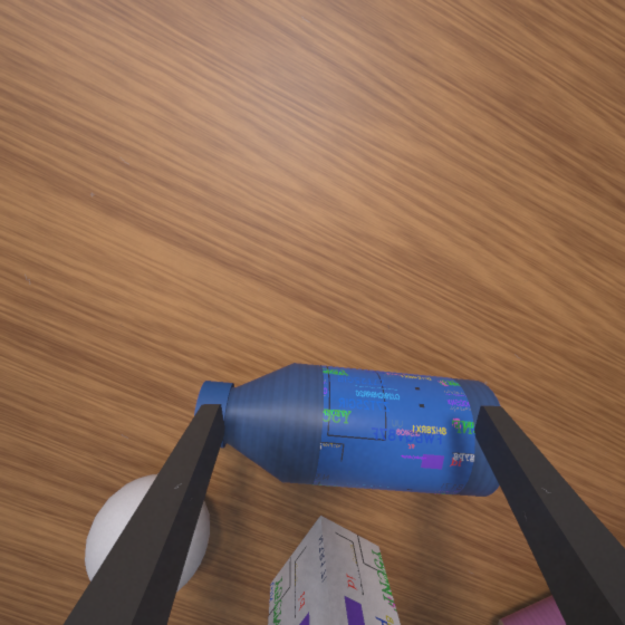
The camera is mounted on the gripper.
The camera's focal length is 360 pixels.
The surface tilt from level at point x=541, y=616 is 69 degrees.
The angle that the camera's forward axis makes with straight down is 12 degrees.
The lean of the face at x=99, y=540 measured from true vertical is 41 degrees.
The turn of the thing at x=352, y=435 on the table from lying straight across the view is 7 degrees.
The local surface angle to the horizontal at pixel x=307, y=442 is 10 degrees.
